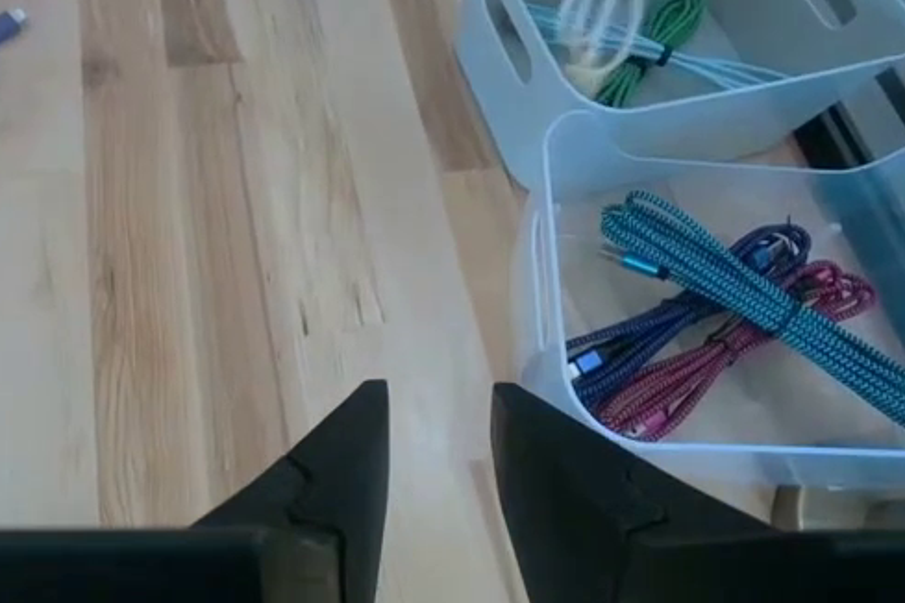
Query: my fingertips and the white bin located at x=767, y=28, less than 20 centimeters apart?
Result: no
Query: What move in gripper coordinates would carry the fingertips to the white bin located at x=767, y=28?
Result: 21.4 centimeters to the right, then 8.3 centimeters up, then 29.3 centimeters forward
